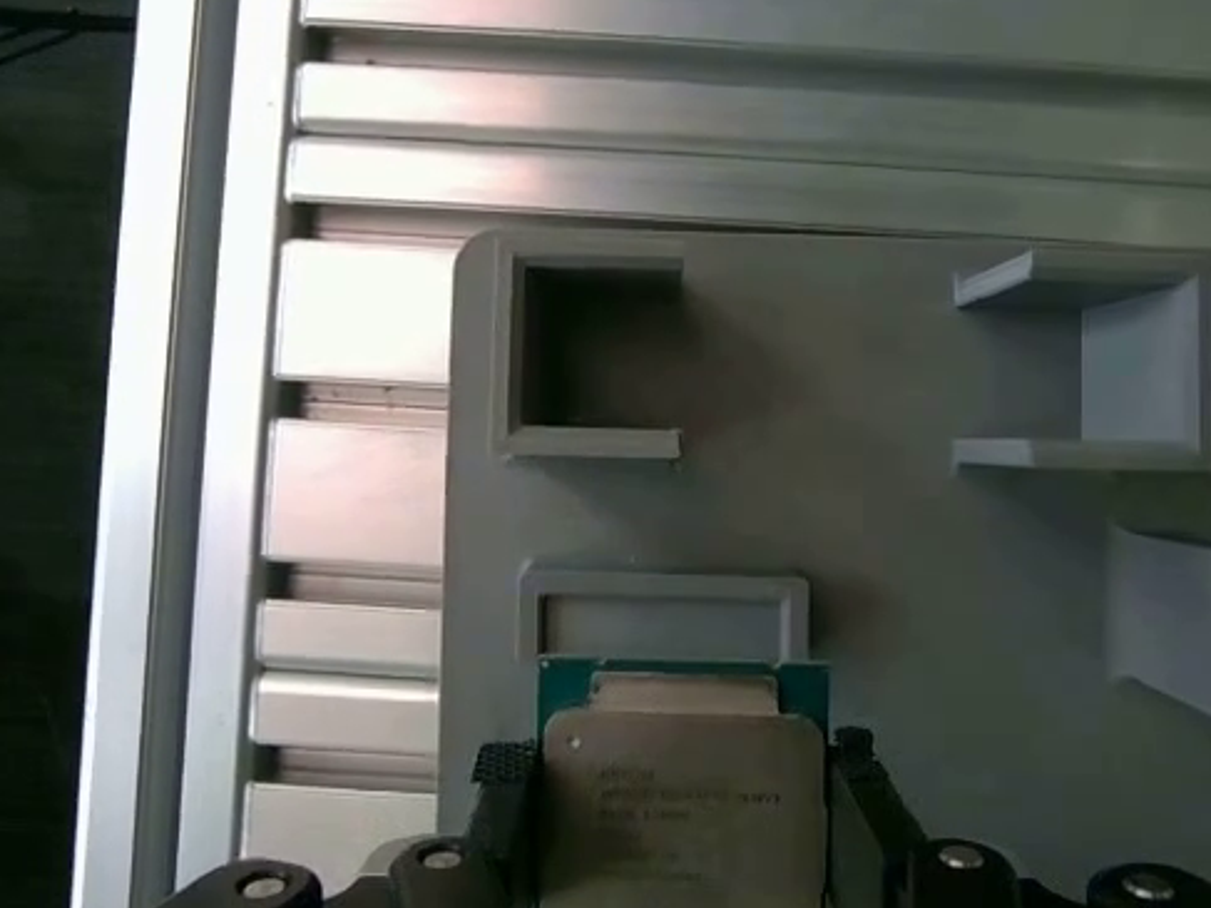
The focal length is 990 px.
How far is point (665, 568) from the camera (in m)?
0.209
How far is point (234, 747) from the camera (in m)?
0.216
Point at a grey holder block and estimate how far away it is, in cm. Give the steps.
Position in the image: (1147, 361)
Edge pixels: (1082, 252), (1082, 468)
Apparent span = 468 - 252 = 216 px
Physical span ≈ 3.8 cm
Depth = focal length · physical span / apparent span = 990 · 3.8 / 216 = 17.4 cm
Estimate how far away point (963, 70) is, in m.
0.222
